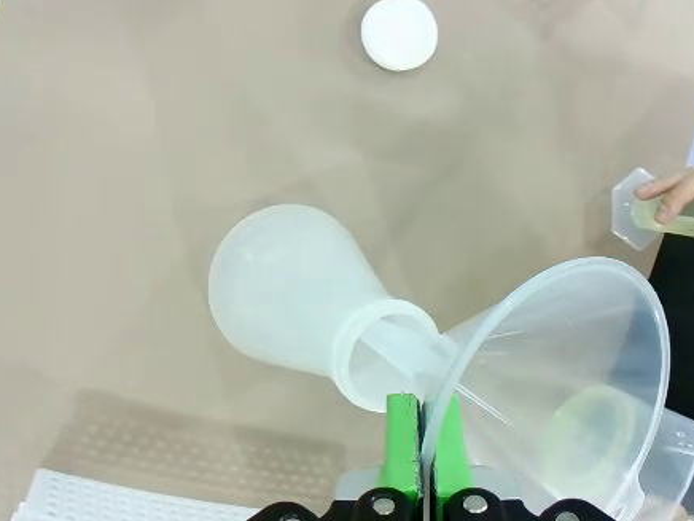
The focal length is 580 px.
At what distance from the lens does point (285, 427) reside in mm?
401

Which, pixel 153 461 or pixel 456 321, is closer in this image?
pixel 153 461

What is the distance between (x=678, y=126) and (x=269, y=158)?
41.4 centimetres

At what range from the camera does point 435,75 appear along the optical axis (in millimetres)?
401

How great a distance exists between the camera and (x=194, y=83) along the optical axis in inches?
13.47

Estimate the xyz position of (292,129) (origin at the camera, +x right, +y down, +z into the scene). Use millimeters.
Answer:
(-37, -85, 370)

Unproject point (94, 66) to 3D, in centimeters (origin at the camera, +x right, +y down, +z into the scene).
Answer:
(-15.5, -11.8, 31.7)

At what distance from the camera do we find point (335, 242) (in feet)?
1.178

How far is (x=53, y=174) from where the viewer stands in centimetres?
31.8

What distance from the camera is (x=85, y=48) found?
313 mm

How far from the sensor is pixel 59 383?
33.7cm

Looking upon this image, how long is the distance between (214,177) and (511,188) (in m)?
0.230

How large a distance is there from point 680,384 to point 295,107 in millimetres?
436

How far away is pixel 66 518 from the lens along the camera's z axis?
0.286 metres

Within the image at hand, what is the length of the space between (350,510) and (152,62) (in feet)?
1.009

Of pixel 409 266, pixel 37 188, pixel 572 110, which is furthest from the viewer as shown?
pixel 572 110

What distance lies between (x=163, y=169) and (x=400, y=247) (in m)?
0.174

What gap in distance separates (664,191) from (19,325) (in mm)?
463

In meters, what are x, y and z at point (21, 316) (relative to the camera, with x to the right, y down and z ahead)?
(-0.205, 0.032, 0.322)

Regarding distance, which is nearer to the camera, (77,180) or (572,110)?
(77,180)

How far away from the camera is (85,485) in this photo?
34.1cm

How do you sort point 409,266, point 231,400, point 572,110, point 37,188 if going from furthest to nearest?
point 572,110, point 409,266, point 231,400, point 37,188
